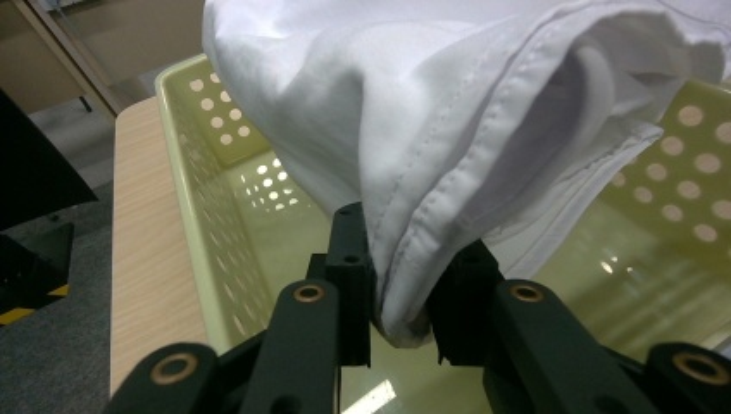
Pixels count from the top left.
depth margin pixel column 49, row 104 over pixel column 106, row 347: 34.7 cm
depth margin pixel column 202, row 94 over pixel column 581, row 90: 19.6 cm
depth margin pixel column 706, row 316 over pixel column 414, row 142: 9.0 cm
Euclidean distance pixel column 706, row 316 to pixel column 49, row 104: 182.0 cm
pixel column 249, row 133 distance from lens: 29.5 cm
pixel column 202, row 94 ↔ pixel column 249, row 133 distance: 4.5 cm
